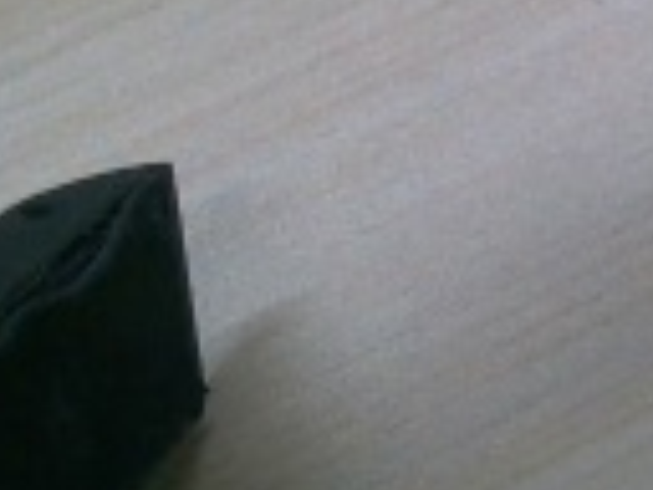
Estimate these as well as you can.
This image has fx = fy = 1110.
point (145, 467) depth value: 3.4 inches
point (533, 446) camera depth: 3.8 inches
farther object (point (278, 354) | point (79, 267)): point (278, 354)
point (451, 349) depth value: 4.0 inches
point-to-point distance point (79, 267)–point (278, 354): 1.1 inches
point (558, 385) depth estimate: 3.8 inches
